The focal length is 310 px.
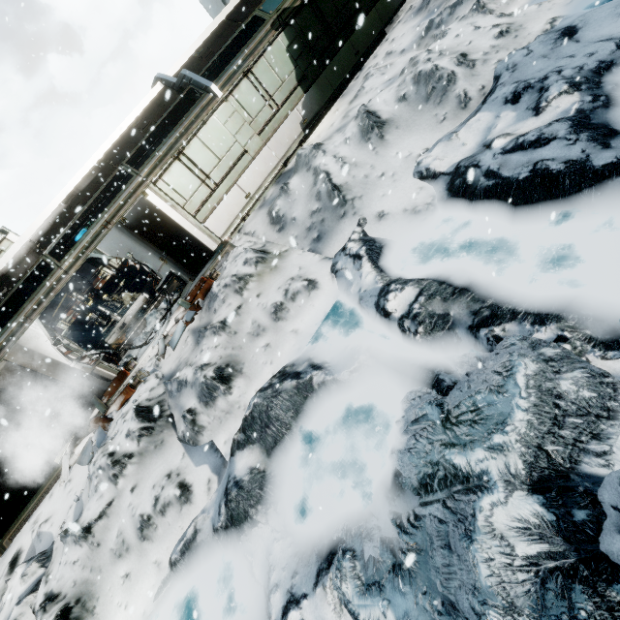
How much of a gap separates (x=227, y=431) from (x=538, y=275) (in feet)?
20.0

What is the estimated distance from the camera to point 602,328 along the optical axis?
10.8ft

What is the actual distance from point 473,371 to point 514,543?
1.76 meters

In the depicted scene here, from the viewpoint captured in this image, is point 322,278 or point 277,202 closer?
point 322,278

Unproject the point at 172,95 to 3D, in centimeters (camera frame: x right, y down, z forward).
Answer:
(-491, -768, 1109)

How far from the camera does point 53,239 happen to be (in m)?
10.0

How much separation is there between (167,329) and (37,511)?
6049mm

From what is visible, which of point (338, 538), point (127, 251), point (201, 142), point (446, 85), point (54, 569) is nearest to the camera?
point (338, 538)

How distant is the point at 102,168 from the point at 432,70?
35.0ft

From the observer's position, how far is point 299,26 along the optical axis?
419 inches

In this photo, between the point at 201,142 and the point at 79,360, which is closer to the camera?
the point at 79,360

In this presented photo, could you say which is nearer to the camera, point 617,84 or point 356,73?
point 617,84

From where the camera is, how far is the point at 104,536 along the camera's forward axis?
616 cm

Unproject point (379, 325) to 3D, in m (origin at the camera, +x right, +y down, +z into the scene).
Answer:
(1.23, 0.27, 5.52)

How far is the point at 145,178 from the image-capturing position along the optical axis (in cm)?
957

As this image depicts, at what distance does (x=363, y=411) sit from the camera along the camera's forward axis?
493 centimetres

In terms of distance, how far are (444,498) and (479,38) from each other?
10201 mm

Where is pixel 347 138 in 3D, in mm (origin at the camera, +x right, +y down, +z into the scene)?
(1049, -4836, 8719)

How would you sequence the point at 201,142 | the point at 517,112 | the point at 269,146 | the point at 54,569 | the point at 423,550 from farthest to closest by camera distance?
the point at 269,146, the point at 201,142, the point at 54,569, the point at 517,112, the point at 423,550

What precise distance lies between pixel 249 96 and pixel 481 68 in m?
6.88

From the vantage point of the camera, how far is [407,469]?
365 cm

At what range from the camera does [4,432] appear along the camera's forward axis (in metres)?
8.70

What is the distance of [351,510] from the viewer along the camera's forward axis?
4.11 metres
